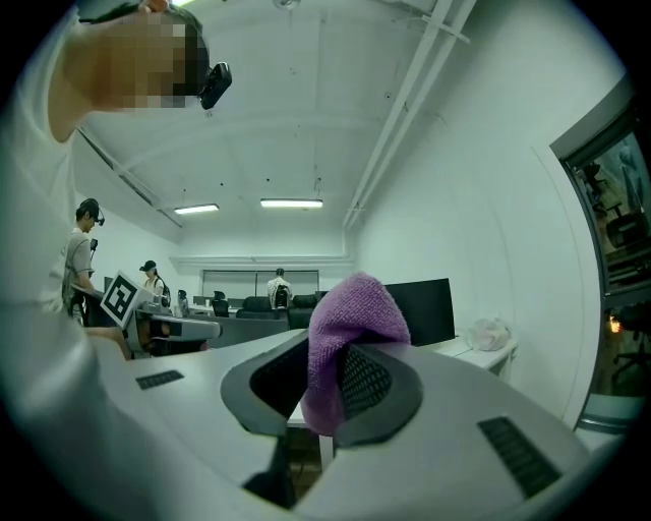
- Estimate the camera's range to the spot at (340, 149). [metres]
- 2.312 m
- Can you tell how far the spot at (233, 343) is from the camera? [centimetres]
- 93.6 cm
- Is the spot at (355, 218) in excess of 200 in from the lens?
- no
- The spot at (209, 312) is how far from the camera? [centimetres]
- 318.4 cm
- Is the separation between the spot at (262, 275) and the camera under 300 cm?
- no
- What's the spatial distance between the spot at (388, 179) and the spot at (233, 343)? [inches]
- 118.3 in
